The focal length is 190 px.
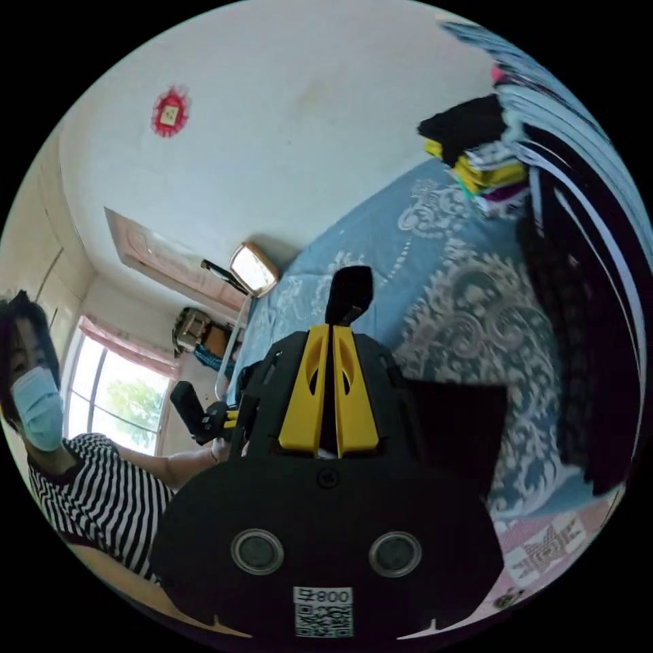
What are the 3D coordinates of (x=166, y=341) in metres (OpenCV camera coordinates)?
(-2.876, 0.168, 2.655)

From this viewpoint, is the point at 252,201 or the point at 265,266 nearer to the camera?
the point at 252,201

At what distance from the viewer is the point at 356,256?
25.50 inches

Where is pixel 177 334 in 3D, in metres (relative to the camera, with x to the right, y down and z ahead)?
(-2.192, 0.039, 2.252)

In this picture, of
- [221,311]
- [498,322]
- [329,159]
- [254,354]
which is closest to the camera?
[498,322]

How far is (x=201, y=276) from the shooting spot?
72.36 inches

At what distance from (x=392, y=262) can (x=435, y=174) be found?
422 mm

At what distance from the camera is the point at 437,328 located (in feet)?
1.049

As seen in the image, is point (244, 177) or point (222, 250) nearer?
point (244, 177)

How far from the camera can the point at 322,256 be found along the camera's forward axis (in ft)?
2.866

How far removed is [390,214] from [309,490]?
2.468ft

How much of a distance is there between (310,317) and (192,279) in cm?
208.1

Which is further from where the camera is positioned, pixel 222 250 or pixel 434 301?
pixel 222 250

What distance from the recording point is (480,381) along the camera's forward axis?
229mm

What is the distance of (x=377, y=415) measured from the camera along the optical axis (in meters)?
0.067

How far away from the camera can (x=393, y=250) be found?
50.3cm

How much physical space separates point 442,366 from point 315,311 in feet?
1.640

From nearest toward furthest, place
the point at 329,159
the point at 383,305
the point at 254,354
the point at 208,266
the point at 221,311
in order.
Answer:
the point at 383,305
the point at 329,159
the point at 254,354
the point at 208,266
the point at 221,311

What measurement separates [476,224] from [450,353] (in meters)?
0.313

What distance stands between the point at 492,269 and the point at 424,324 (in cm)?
17.5

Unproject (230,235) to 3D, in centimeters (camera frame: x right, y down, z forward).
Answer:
(-69.3, -67.4, 114.3)

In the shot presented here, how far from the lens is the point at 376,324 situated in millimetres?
444

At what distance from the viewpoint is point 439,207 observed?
1.384ft
